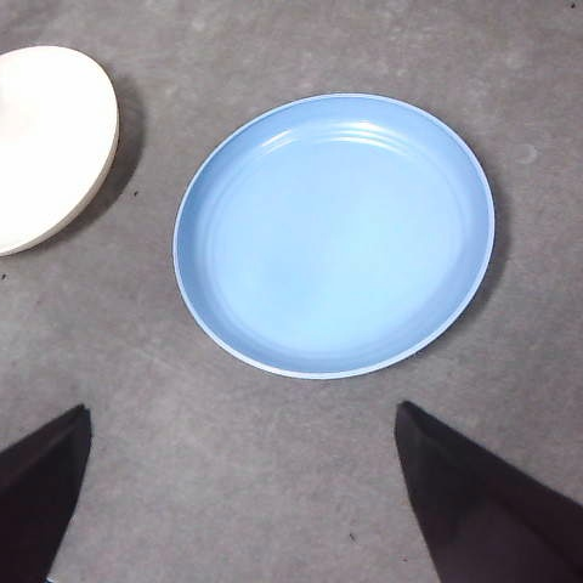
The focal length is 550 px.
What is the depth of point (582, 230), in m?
0.327
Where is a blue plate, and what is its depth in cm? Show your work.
Pixel: (334, 233)
Edge pixels: (174, 236), (492, 236)
Apparent span = 492 − 174 = 318 px
Real span ≈ 19.6 cm
Depth = focal length × real span / apparent span = 550 × 19.6 / 318 = 33.9 cm
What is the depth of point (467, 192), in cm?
33.8
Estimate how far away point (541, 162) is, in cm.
35.0
